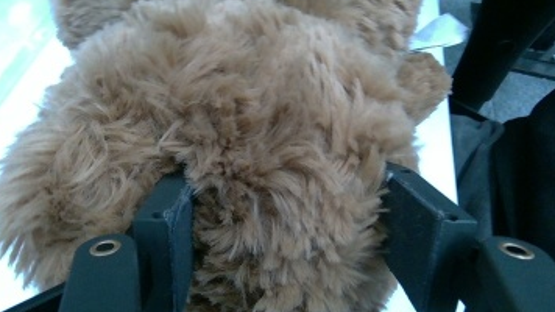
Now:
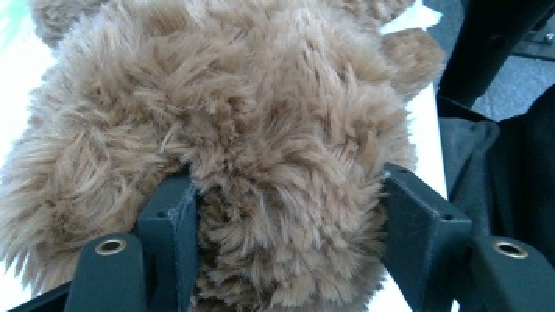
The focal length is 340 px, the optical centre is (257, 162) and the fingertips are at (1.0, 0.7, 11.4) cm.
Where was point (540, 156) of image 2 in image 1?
[542, 148]
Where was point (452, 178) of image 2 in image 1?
[459, 167]
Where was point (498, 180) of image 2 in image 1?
[501, 171]
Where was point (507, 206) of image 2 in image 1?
[509, 195]
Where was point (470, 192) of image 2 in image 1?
[474, 181]
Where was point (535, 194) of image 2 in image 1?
[536, 181]
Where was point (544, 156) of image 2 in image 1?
[548, 146]
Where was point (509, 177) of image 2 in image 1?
[512, 167]
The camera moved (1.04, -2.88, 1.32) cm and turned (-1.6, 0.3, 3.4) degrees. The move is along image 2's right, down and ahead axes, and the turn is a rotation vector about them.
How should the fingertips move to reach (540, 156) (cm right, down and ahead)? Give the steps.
In image 1: (542, 148)
Lens distortion: small
With the camera's turn undone = (542, 148) rotated by (1.6, -0.3, -3.4) degrees = (538, 122)
Parallax in y = 122 - 156 = -34 px
Pixels from centre = 122 - 162 = -40 px
Depth = (focal length * move down - pixels from centre * move ahead) / parallax = (340 * (-2.88) - (-40) * 1.32) / (-34) = (-979.2 - (-52.8)) / (-34) = -926.4 / (-34) = 27.2 cm
Right of the camera ≈ 22.9 cm
Down from the camera ≈ -0.4 cm
From the fingertips = (right, down, depth) - fingertips = (22.9, -0.4, 27.2) - (1.0, 0.7, 11.4) = (21.9, -1.1, 15.8) cm
Would closing now pinch that exact spot? no
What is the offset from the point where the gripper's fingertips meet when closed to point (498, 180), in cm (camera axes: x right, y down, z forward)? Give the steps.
In image 1: (501, 171)
Lens distortion: small
With the camera's turn undone = (501, 171) rotated by (1.6, -0.3, -3.4) degrees = (498, 147)
Parallax in y = 147 - 180 = -33 px
Pixels from centre = 147 - 162 = -15 px
Depth = (focal length * move down - pixels from centre * move ahead) / parallax = (340 * (-2.88) - (-15) * 1.32) / (-33) = (-979.2 - (-19.8)) / (-33) = -959.4 / (-33) = 29.1 cm
Right of the camera ≈ 20.9 cm
Down from the camera ≈ 1.5 cm
From the fingertips = (right, down, depth) - fingertips = (20.9, 1.5, 29.1) - (1.0, 0.7, 11.4) = (19.9, 0.8, 17.7) cm
Would closing now pinch that exact spot? no
